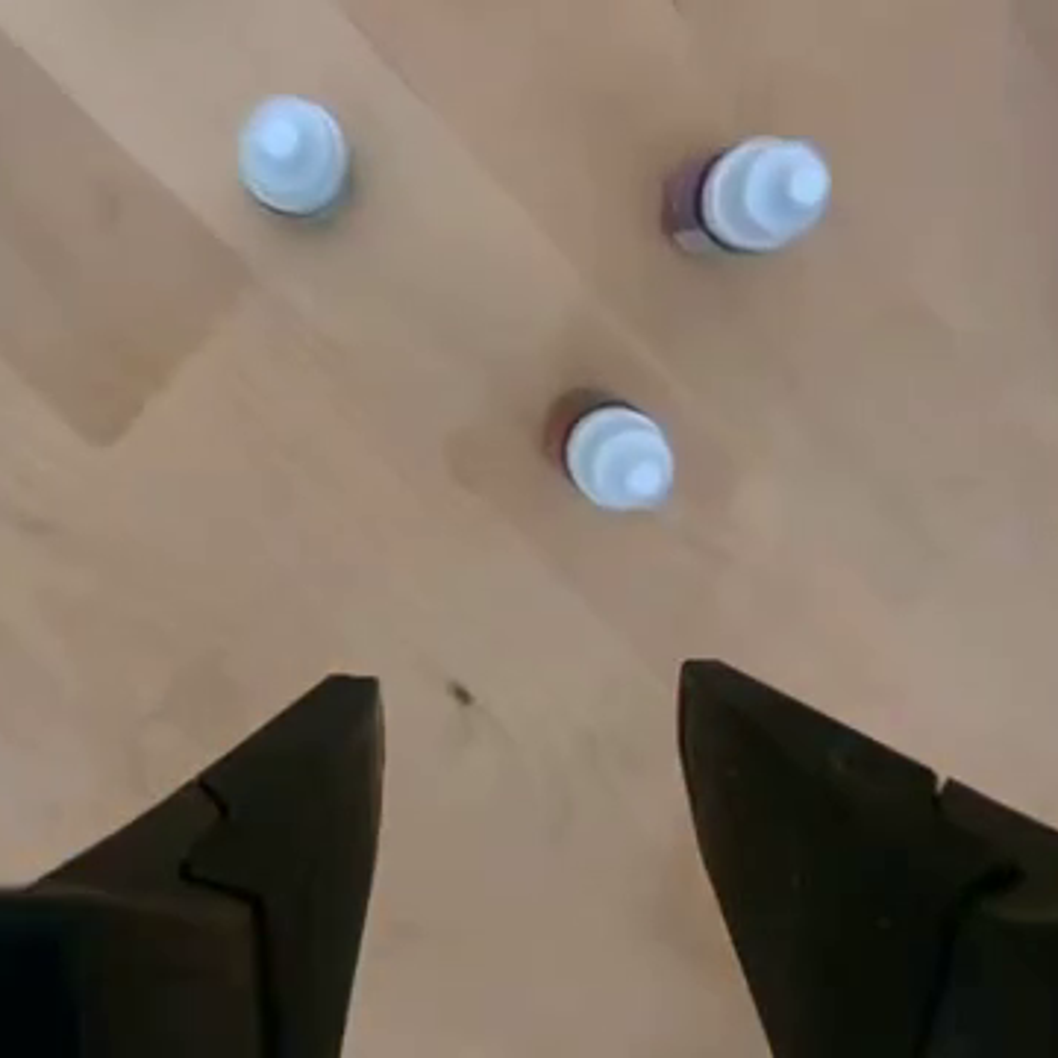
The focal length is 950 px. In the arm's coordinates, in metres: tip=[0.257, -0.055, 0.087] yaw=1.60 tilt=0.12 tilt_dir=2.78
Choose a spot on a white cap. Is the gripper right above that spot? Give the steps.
White cap: at (292, 136)
Going straight down, the gripper lands at: (469, 508)
Error right in the picture ≈ -0.031 m
Error up in the picture ≈ 0.069 m
Picture right, in the arm's axes = (cos(yaw), sin(yaw)) = (cos(1.60), sin(1.60)) = (-0.029, 1.000)
Picture up, in the arm's axes = (-sin(yaw), cos(yaw)) = (-1.000, -0.029)
Move = error right × picture right + error up × picture up = -0.031 × (-0.029, 1.000) + 0.069 × (-1.000, -0.029) = (-0.068, -0.033) m
New position = tip + move = (0.257, -0.055) + (-0.068, -0.033) = (0.189, -0.088) m
Distance to move = √((-0.068)² + (-0.033)²) = 0.076 m
Lined up (within 0.02 m)? 0.076 ≥ 0.02, so no
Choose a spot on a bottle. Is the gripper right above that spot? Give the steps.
Bottle: at (747, 195)
Going straight down, the gripper lands at: (469, 508)
Error right in the picture ≈ 0.046 m
Error up in the picture ≈ 0.062 m
Picture right, in the arm's axes = (cos(yaw), sin(yaw)) = (cos(1.60), sin(1.60)) = (-0.029, 1.000)
Picture up, in the arm's axes = (-sin(yaw), cos(yaw)) = (-1.000, -0.029)
Move = error right × picture right + error up × picture up = 0.046 × (-0.029, 1.000) + 0.062 × (-1.000, -0.029) = (-0.063, 0.044) m
New position = tip + move = (0.257, -0.055) + (-0.063, 0.044) = (0.194, -0.011) m
Distance to move = √((-0.063)² + 0.044²) = 0.077 m
Lined up (within 0.02 m)? 0.077 ≥ 0.02, so no
